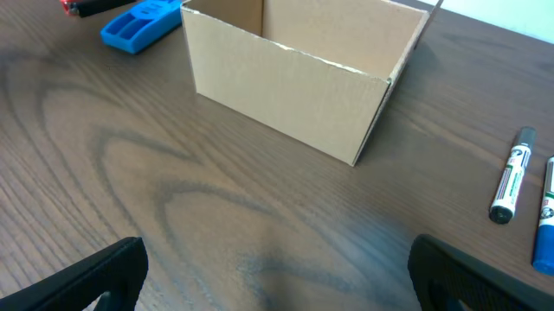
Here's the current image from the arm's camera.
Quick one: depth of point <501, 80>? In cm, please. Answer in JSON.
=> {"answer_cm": 38.0}
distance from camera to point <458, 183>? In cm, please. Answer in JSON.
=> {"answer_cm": 26.5}
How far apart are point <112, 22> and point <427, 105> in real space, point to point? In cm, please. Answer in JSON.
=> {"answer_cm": 41.2}
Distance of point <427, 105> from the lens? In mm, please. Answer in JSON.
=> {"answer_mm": 335}
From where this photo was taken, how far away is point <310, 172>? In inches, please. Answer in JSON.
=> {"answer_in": 10.3}
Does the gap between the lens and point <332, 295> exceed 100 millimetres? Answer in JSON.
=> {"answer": true}
